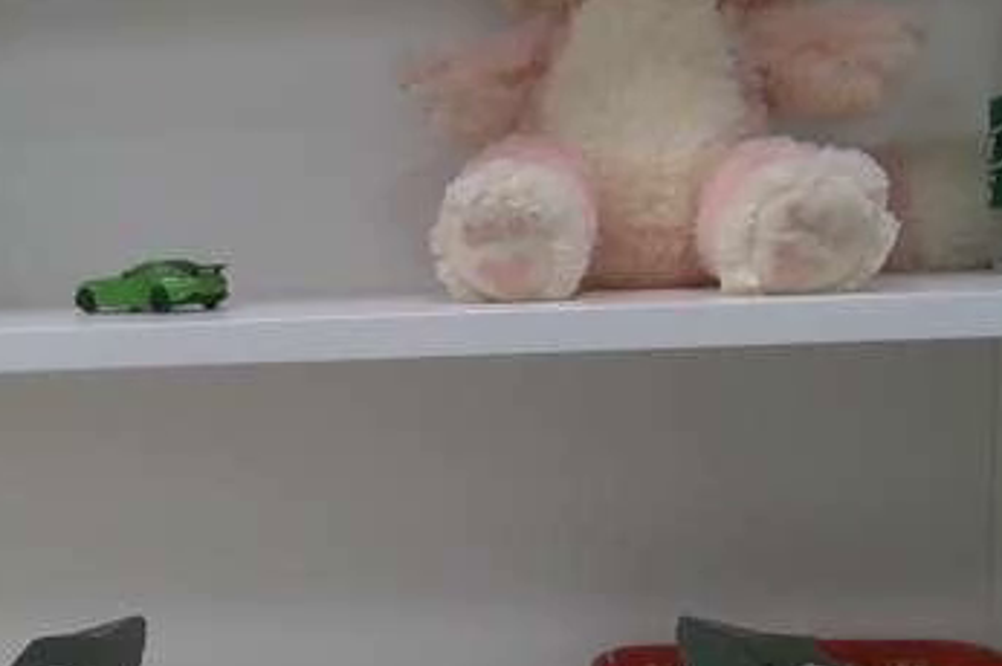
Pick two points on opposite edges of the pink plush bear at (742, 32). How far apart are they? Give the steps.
Physical size ≈ 20.7 cm
Edges: (478, 40), (912, 27)
Apparent size = √((912 - 478)² + (40 - 27)²) = 434 px
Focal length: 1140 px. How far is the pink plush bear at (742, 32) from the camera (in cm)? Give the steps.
Distance = focal length × physical size / apparent size = 1140 × 20.7 / 434 = 54.4 cm
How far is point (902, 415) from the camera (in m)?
0.688
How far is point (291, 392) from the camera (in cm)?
71.0
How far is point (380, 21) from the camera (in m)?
0.677
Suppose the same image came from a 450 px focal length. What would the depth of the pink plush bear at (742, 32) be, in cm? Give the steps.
Distance = focal length × physical size / apparent size = 450 × 20.7 / 434 = 21.5 cm
